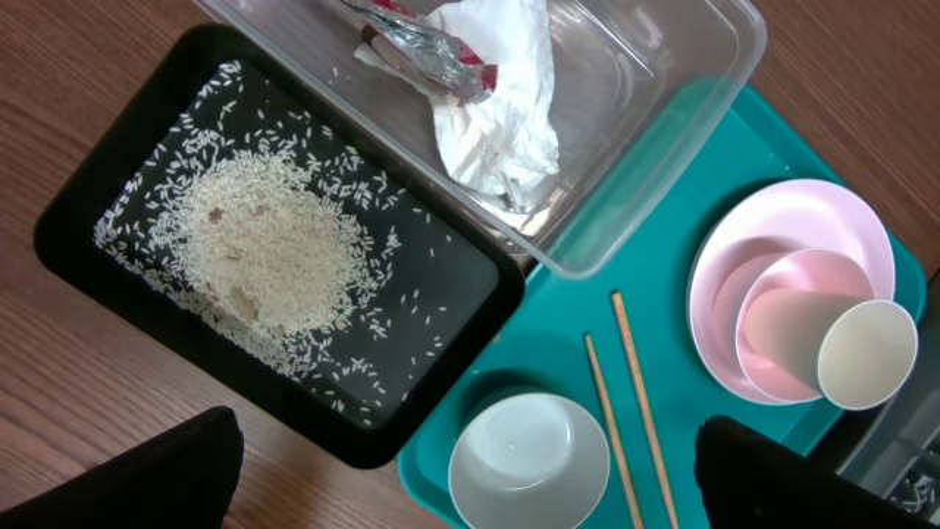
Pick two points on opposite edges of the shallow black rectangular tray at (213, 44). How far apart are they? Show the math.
True size ≈ 28.8 cm
Opposite edges: (113, 126), (448, 387)
Apparent size = √((448 − 113)² + (387 − 126)²) = 425 px
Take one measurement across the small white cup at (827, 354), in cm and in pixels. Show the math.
True size ≈ 6.7 cm
Opposite edges: (823, 394), (835, 296)
Apparent size = √((835 − 823)² + (394 − 296)²) = 99 px
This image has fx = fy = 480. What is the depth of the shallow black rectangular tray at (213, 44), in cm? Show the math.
Depth = focal length × true size ÷ apparent size = 480 × 28.8 ÷ 425 = 32.5 cm
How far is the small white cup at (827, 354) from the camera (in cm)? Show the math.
Depth = focal length × true size ÷ apparent size = 480 × 6.7 ÷ 99 = 32.5 cm
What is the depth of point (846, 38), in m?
0.39
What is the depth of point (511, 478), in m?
0.39
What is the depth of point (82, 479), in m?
0.06
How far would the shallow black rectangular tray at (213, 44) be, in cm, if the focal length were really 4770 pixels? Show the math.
Depth = focal length × true size ÷ apparent size = 4770 × 28.8 ÷ 425 = 323.2 cm
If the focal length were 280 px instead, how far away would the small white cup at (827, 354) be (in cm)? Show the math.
Depth = focal length × true size ÷ apparent size = 280 × 6.7 ÷ 99 = 18.9 cm
